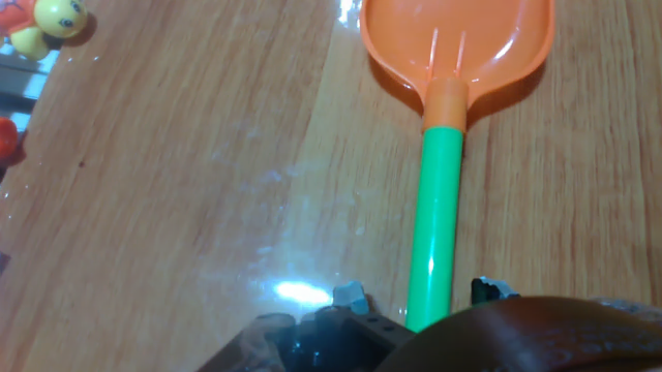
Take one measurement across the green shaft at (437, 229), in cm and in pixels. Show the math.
Real size ≈ 1.9 cm
Edges: (414, 227), (456, 231)
Size in pixels = √((456 - 414)² + (231 - 227)²) = 42 px
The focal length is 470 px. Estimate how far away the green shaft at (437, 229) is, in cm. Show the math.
Distance = focal length · real size / size in pixels = 470 · 1.9 / 42 = 21.3 cm
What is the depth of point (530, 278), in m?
0.234
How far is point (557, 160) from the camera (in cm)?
25.1
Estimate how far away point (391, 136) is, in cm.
26.2
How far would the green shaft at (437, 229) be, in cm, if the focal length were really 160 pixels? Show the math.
Distance = focal length · real size / size in pixels = 160 · 1.9 / 42 = 7.2 cm
